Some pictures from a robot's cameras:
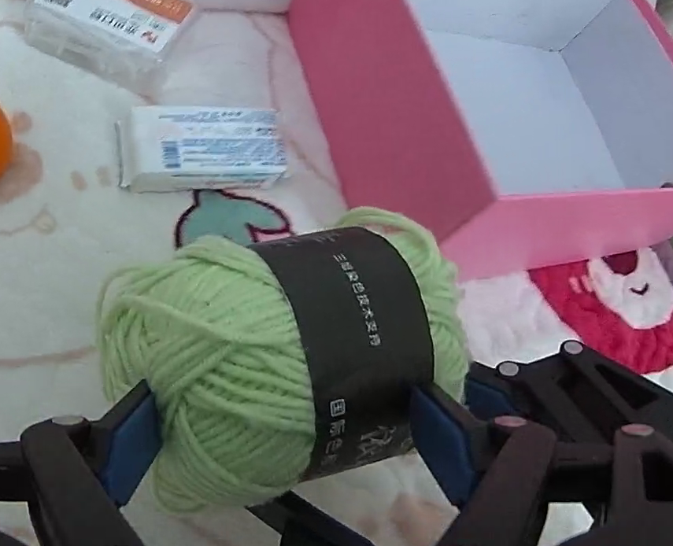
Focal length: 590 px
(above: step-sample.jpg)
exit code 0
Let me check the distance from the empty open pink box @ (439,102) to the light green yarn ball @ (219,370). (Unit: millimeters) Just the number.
167
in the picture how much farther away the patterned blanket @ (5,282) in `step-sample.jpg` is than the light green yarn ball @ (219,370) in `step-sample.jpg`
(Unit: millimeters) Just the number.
105
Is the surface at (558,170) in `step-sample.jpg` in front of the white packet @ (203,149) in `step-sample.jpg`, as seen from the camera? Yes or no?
no
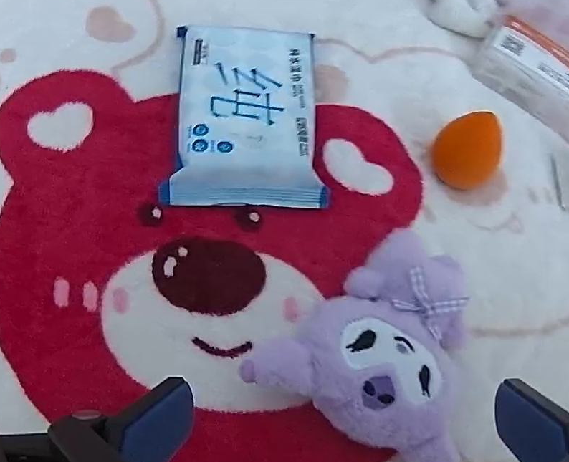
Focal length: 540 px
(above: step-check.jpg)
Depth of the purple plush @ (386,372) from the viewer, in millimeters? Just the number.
215
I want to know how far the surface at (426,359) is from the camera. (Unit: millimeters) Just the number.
224
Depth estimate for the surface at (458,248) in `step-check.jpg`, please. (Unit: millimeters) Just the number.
287
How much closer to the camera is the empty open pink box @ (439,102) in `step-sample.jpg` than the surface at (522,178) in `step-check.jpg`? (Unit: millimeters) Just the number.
70
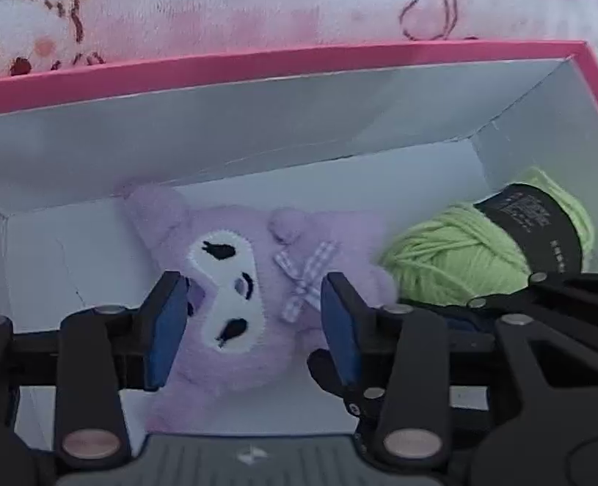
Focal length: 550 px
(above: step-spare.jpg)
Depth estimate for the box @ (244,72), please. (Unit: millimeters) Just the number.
171
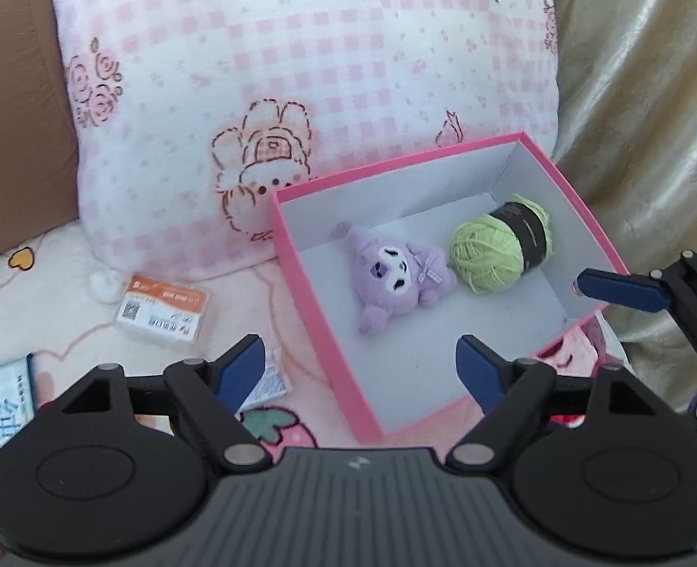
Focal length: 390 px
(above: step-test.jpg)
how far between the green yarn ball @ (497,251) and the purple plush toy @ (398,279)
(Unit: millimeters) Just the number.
98
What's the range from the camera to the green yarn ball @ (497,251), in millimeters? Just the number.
348
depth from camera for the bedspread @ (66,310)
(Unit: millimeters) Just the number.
322
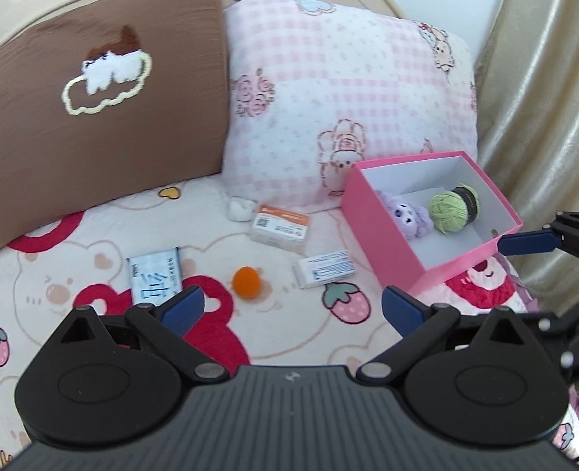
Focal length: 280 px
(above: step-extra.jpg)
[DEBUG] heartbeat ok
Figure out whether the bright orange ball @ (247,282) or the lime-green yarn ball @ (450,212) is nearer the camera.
bright orange ball
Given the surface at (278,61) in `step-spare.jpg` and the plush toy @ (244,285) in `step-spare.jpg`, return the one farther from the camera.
plush toy @ (244,285) in `step-spare.jpg`
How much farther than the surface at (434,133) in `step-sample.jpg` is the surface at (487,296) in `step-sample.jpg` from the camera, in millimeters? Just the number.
95
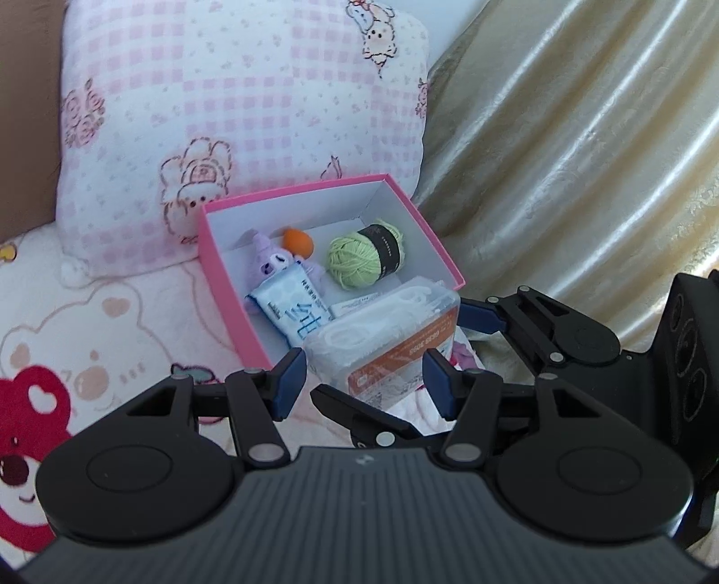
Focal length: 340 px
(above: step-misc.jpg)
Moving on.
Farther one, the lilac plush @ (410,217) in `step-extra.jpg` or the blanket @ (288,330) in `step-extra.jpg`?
lilac plush
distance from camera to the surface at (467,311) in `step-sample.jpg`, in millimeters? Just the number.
336
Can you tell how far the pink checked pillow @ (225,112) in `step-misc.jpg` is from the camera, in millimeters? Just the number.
351
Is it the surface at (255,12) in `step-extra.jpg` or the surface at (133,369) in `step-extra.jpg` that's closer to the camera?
surface at (133,369) in `step-extra.jpg`
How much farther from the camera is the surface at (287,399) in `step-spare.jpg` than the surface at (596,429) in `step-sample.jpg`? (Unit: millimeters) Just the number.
71
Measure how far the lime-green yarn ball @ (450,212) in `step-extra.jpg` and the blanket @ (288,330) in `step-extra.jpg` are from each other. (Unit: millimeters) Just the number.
346
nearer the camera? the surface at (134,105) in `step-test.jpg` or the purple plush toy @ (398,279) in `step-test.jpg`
surface at (134,105) in `step-test.jpg`
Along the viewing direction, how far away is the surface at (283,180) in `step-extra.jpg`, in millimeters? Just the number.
439
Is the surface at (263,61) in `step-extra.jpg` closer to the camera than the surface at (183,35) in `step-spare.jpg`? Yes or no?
no
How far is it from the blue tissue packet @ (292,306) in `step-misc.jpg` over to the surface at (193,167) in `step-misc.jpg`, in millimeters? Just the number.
206
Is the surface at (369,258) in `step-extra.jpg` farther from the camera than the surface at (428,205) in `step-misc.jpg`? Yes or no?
no
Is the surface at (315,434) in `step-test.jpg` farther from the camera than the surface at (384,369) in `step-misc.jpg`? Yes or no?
yes
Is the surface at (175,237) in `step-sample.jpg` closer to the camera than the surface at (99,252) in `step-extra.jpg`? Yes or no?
yes
